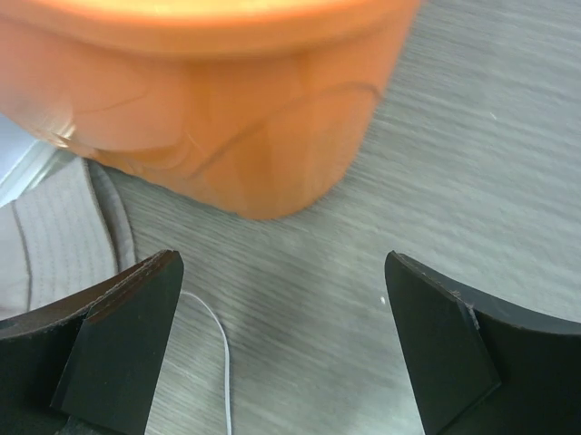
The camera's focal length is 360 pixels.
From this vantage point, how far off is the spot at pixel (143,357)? 111 millimetres.
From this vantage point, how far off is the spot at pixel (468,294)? 97 millimetres.
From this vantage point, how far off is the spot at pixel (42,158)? 272 millimetres.
